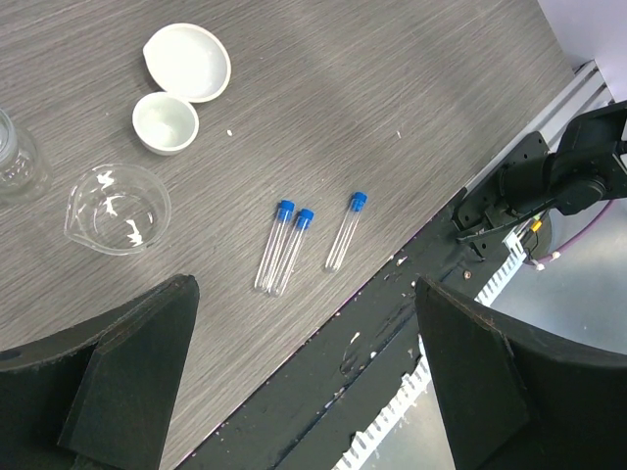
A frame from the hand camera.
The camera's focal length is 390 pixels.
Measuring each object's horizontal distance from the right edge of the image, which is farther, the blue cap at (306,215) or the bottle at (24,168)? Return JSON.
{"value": "the bottle"}
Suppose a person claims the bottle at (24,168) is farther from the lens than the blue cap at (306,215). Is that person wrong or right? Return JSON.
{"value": "wrong"}
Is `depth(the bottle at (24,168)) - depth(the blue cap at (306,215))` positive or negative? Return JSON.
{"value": "negative"}
